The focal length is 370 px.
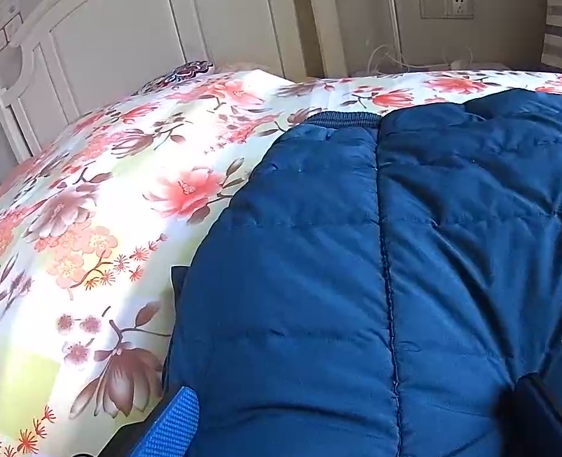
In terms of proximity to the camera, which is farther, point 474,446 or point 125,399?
point 125,399

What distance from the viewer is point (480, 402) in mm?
92

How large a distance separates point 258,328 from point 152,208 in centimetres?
20.6

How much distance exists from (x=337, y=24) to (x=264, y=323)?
1142 mm

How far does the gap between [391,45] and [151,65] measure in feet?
2.754

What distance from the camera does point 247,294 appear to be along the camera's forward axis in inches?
5.66

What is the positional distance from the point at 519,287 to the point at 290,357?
0.273 feet

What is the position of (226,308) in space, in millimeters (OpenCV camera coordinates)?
(-22, 31, 143)

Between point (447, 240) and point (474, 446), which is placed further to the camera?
point (447, 240)

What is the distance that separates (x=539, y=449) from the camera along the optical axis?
0.068 meters

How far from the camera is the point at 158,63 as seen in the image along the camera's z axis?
1.231 meters

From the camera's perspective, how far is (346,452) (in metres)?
0.092

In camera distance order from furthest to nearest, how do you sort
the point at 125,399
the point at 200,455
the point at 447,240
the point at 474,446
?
1. the point at 125,399
2. the point at 447,240
3. the point at 200,455
4. the point at 474,446

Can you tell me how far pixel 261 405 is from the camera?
111 millimetres

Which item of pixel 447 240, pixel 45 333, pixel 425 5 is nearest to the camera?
pixel 447 240

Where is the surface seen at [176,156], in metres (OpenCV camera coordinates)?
(-0.105, -0.072, 0.359)

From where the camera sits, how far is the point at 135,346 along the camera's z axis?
200 millimetres

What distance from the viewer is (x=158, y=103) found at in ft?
1.453

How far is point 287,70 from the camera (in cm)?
117.2

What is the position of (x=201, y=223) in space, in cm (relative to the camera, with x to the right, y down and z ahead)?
(-6.1, -0.5, 28.2)

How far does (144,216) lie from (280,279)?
190mm

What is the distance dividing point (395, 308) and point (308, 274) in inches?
1.41

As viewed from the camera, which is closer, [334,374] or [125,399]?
[334,374]
